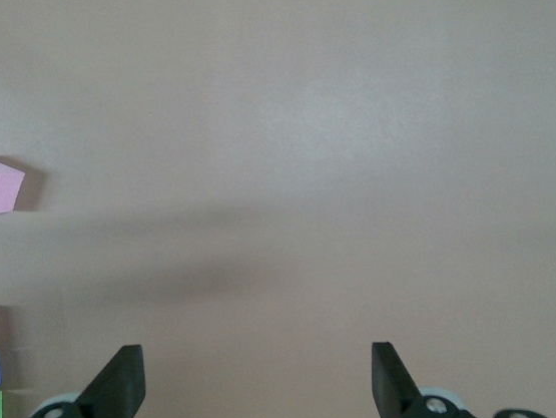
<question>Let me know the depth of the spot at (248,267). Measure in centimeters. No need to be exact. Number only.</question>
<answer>58</answer>
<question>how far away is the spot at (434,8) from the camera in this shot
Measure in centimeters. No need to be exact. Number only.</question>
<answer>54</answer>
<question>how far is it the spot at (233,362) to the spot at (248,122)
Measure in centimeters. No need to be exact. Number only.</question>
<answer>36</answer>
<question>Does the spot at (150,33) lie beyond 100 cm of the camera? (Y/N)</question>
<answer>N.</answer>
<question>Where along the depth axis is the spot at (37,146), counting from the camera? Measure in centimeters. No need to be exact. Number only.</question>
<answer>55</answer>
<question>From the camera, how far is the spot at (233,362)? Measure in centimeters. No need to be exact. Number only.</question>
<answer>59</answer>
